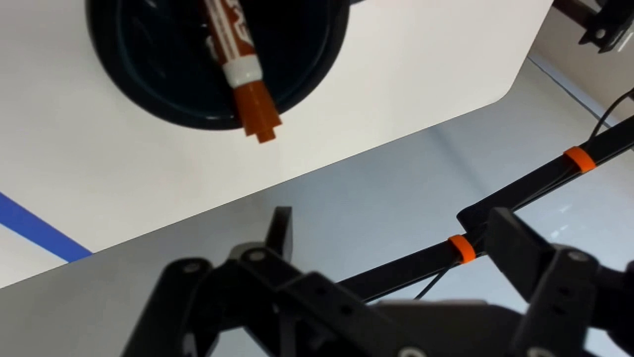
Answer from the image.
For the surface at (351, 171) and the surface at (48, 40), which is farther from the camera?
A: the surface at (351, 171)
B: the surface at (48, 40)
A
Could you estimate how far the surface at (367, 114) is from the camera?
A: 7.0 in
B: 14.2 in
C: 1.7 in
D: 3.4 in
B
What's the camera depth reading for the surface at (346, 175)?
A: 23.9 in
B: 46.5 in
B
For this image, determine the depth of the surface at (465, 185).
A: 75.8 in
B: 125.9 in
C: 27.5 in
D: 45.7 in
D
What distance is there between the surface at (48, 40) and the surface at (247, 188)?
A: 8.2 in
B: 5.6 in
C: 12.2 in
A
